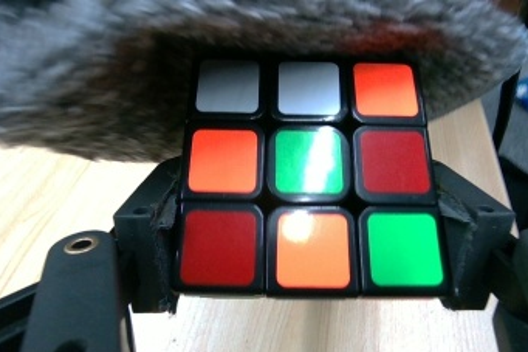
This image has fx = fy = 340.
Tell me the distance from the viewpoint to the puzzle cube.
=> 83 millimeters, roughly.
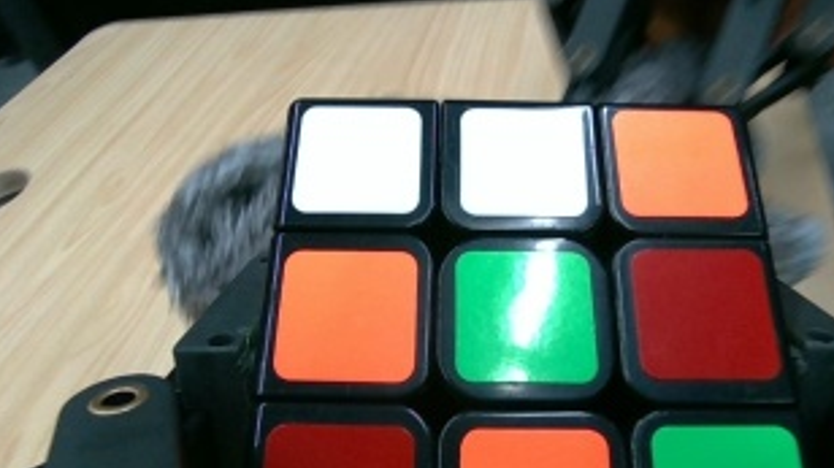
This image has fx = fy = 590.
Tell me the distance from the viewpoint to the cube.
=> 72 millimeters, roughly.
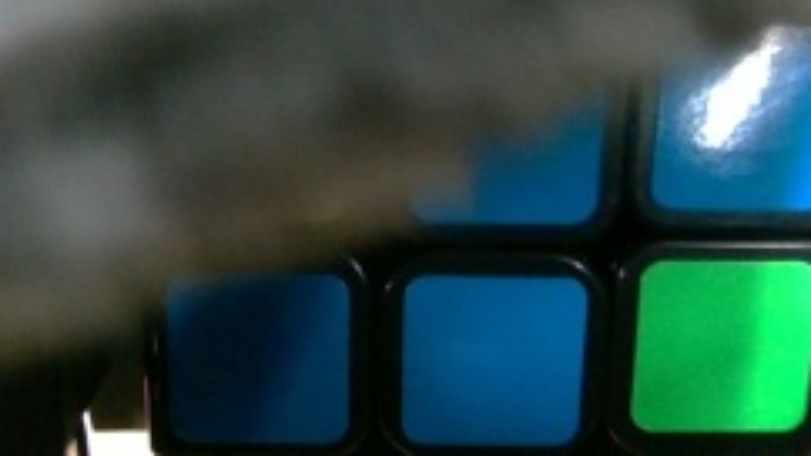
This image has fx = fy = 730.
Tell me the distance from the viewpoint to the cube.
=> 68 millimeters, roughly.
